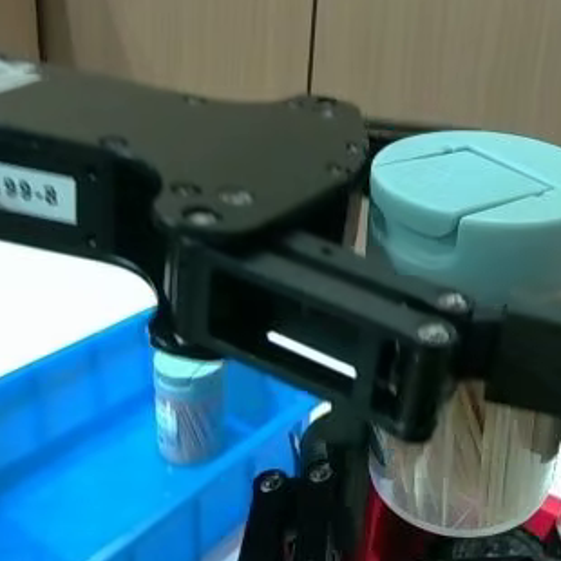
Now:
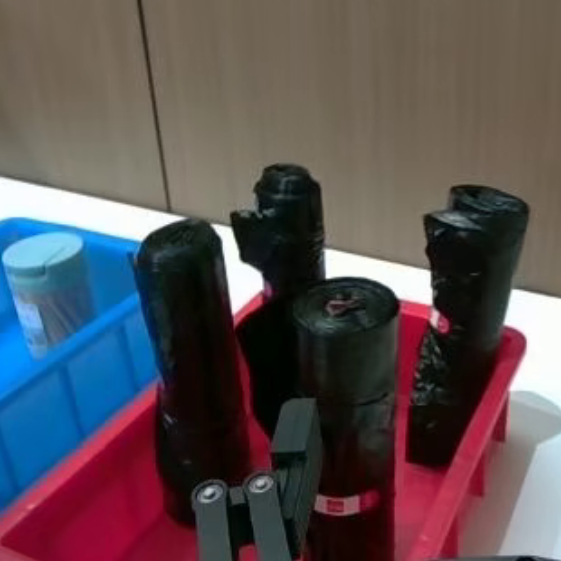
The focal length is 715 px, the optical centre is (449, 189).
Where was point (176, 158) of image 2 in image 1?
hidden
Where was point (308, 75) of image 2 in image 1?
hidden
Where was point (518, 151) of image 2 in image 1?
out of view
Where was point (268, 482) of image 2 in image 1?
on the gripper
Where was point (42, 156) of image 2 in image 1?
hidden
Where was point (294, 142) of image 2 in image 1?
hidden
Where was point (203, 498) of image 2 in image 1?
on the gripper
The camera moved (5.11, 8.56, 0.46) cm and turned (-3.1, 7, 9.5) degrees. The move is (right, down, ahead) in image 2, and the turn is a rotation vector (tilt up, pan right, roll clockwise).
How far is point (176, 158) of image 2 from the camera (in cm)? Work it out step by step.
Match in image 1: hidden, so can't triangulate
Depth by eye ≈ 70.3 cm
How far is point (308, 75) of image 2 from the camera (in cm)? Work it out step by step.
Match in image 1: hidden, so can't triangulate
Depth by eye ≈ 61.6 cm
